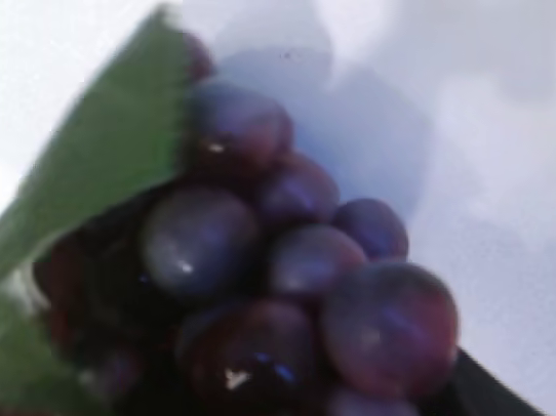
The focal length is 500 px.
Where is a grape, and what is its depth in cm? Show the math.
Location: (390, 315)
Edges: (390, 261), (390, 397)
Span in pixels = 397 − 261 = 136 px
True span ≈ 2.0 cm
Distance from the camera = focal length × true span / span in pixels = 500 × 2.0 / 136 = 7.4 cm
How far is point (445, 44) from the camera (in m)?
0.112
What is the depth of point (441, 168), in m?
0.121
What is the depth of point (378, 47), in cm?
11.3
